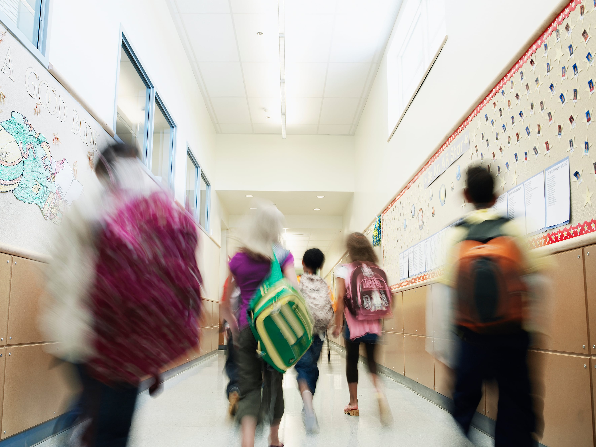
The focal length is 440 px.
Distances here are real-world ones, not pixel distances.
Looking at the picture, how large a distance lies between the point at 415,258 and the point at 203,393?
2.64 m

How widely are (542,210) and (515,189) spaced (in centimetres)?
35

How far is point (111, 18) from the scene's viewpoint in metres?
3.79

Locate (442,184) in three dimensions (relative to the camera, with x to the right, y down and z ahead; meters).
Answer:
(1.31, -0.36, 3.99)

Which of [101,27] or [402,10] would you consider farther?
[402,10]

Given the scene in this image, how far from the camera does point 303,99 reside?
825cm

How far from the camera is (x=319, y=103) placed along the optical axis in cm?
843

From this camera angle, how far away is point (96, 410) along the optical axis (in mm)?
1122

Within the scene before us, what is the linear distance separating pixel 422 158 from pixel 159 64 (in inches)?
134

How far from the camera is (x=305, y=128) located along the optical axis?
374 inches

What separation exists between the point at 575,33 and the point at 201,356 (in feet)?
23.7

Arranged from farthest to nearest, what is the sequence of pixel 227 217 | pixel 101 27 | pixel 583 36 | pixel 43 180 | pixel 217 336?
pixel 227 217 → pixel 217 336 → pixel 101 27 → pixel 43 180 → pixel 583 36

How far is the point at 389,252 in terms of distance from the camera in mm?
6374

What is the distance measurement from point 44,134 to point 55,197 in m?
0.39

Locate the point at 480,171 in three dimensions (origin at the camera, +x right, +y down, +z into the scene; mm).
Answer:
(720, -204, 1737)

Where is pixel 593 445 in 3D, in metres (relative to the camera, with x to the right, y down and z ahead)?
(1.21, 0.91, 1.80)

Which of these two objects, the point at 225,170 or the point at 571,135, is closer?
the point at 571,135

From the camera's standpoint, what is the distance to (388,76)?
6.37 m

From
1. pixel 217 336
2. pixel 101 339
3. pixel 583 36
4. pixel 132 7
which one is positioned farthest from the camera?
pixel 217 336

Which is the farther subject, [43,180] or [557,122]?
[43,180]

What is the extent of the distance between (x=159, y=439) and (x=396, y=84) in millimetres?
5329

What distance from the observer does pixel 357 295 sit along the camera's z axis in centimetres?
303

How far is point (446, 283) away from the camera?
1.67m
